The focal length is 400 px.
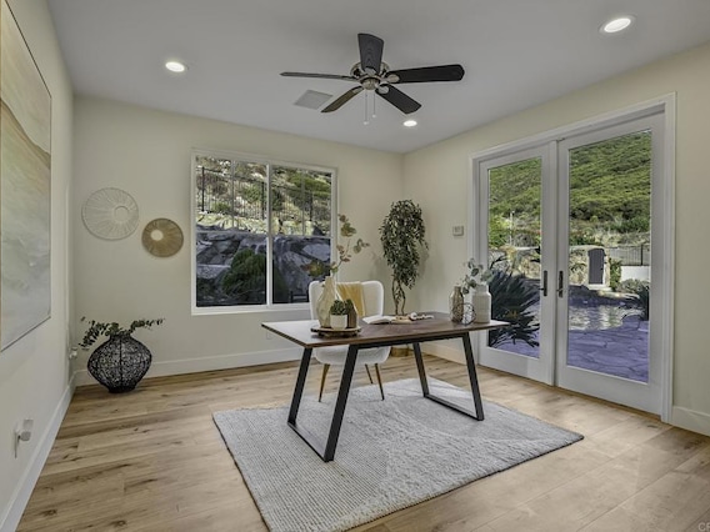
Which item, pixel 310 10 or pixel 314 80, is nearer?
pixel 310 10

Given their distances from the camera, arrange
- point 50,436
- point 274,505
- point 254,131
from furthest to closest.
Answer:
point 254,131 → point 50,436 → point 274,505

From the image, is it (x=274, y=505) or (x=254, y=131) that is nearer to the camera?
(x=274, y=505)

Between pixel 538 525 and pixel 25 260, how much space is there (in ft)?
7.90

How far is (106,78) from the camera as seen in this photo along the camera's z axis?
123 inches

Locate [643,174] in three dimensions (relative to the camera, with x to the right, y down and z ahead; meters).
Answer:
(2.18, -0.70, 3.15)

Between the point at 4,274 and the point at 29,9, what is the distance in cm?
139

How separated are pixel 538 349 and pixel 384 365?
152 cm

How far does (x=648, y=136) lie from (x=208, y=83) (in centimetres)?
342

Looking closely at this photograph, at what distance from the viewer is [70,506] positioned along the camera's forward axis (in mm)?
1753

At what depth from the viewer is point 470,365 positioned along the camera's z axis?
112 inches

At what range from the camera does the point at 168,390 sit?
3.40 meters

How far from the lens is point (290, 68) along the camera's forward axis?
298 cm

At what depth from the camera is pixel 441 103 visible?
144 inches

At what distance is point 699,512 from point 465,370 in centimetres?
239

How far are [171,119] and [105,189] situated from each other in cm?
93

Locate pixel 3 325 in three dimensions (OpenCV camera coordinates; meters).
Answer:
(-1.18, 0.20, 1.30)

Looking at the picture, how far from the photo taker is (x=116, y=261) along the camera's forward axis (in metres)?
3.59

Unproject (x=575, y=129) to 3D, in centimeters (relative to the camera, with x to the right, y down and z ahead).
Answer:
(185, -115, 348)

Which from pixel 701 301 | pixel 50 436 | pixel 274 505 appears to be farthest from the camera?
pixel 701 301

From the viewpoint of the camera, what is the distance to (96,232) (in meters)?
3.49

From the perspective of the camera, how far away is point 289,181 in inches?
181

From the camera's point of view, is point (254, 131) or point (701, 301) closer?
point (701, 301)
